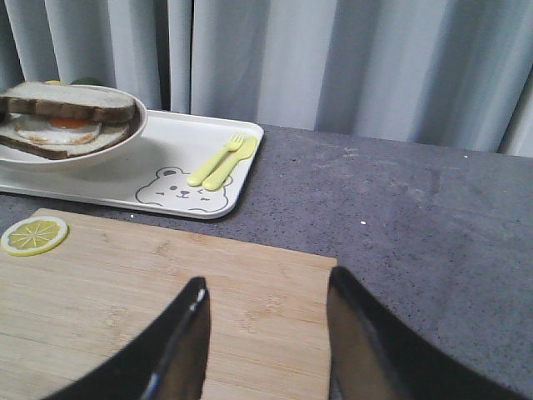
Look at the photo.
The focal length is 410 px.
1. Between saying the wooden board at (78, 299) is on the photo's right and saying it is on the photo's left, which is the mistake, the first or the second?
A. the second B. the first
B
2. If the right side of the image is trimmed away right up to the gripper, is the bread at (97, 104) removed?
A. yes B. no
B
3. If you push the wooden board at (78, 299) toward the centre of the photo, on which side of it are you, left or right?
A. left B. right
A
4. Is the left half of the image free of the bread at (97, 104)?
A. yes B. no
B
